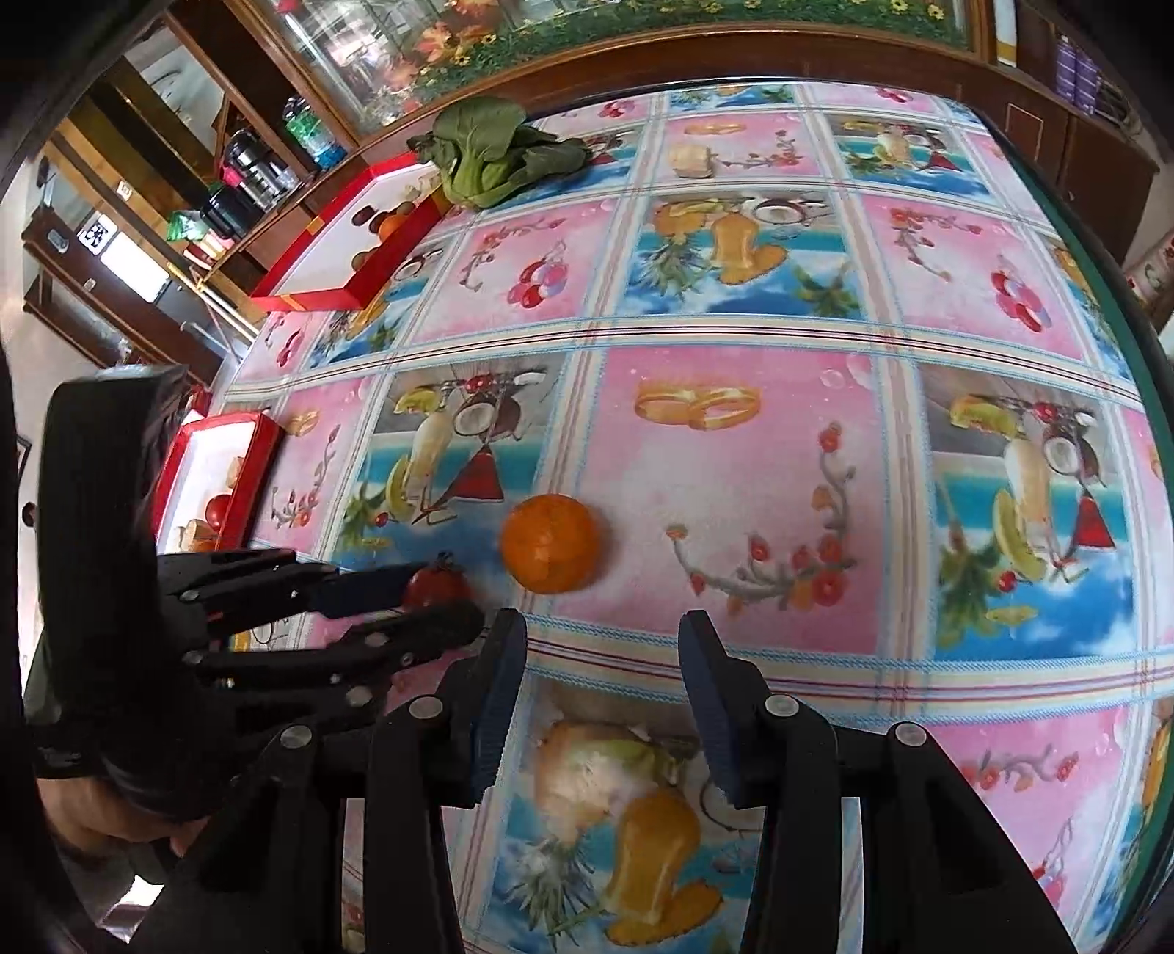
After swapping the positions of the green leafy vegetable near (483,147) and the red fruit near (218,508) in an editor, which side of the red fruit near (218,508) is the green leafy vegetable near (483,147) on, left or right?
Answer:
Left.
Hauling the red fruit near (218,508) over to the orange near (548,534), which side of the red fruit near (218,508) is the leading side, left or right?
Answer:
Right.
